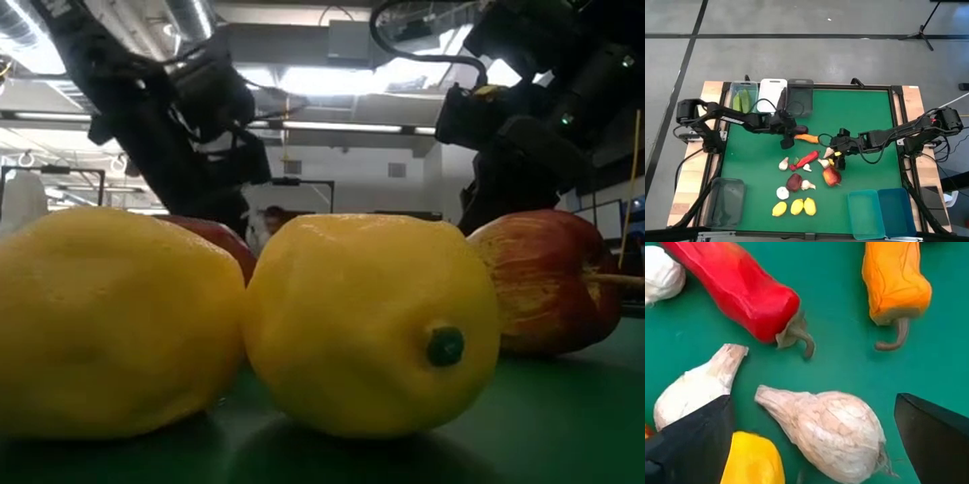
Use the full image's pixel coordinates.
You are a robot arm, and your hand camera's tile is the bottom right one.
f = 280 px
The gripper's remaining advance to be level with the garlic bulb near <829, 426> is 1.5 cm.
